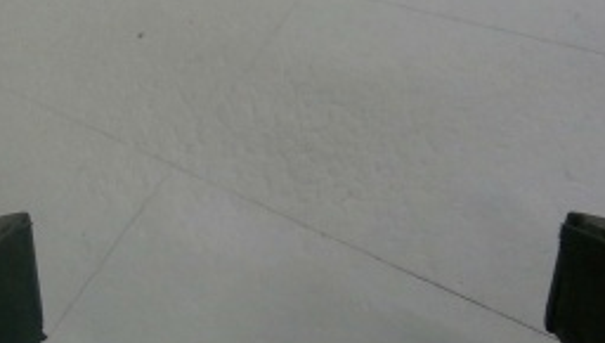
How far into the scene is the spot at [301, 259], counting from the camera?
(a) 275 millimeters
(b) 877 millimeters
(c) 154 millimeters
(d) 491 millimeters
(c) 154 millimeters
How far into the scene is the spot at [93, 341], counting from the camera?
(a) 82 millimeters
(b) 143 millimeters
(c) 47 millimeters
(b) 143 millimeters
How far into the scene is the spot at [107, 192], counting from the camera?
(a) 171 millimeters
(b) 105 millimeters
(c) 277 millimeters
(a) 171 millimeters
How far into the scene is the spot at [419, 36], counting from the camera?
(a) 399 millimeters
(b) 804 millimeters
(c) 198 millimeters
(c) 198 millimeters
